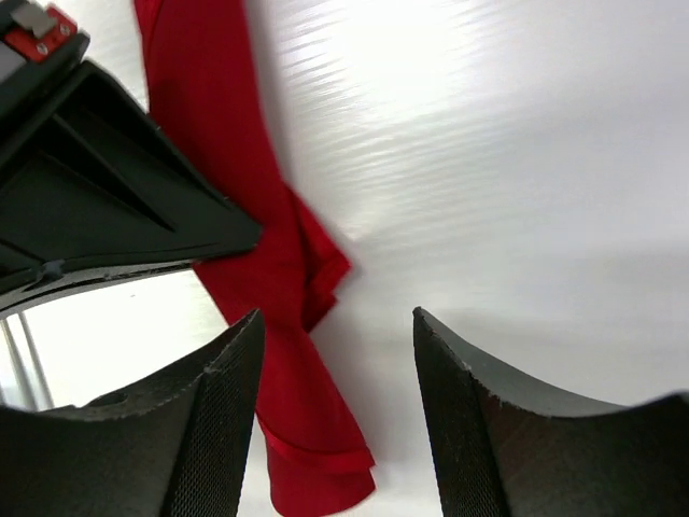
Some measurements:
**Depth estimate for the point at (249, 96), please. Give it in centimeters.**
Looks like 17.4 centimeters.

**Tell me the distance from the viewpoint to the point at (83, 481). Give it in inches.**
About 2.0 inches from the camera.

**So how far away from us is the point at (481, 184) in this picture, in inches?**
Somewhere near 6.2 inches.

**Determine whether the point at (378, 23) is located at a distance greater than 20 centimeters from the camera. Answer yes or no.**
no

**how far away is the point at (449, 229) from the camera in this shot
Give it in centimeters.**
Looks like 16.5 centimeters.

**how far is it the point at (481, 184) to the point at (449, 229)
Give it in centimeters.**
About 2.1 centimeters apart.

